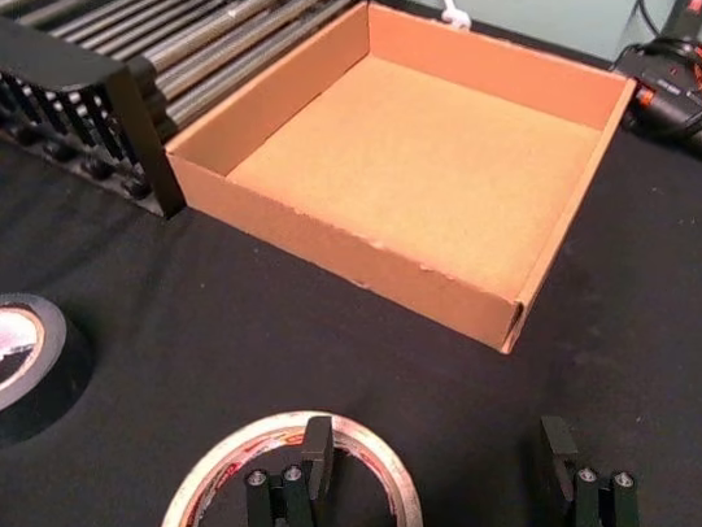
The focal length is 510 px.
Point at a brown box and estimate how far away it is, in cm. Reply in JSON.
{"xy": [417, 155], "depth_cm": 32.1}
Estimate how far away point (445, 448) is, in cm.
20.8
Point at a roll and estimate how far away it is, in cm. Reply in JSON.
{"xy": [44, 355], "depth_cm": 20.1}
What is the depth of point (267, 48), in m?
0.307
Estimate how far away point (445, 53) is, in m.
0.363
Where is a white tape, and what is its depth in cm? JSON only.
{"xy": [280, 430], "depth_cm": 20.5}
